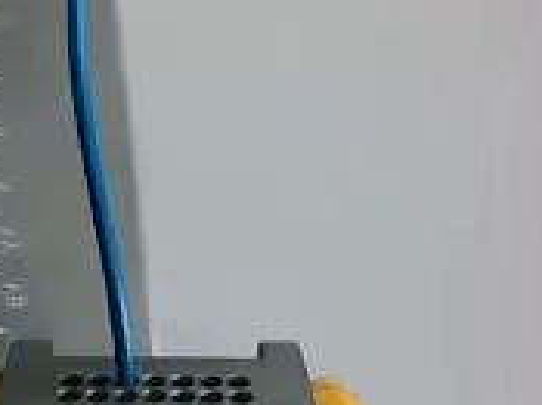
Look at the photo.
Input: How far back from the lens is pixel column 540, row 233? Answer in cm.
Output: Around 41.5 centimeters.
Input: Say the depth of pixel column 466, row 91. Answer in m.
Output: About 0.406 meters.
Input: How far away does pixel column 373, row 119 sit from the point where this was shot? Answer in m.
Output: The depth is 0.389 meters.
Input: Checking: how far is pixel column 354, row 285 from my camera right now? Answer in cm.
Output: 38.3 centimeters, roughly.
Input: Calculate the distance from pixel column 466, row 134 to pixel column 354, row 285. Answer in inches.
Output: 3.1 inches
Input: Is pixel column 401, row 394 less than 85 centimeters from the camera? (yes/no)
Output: yes
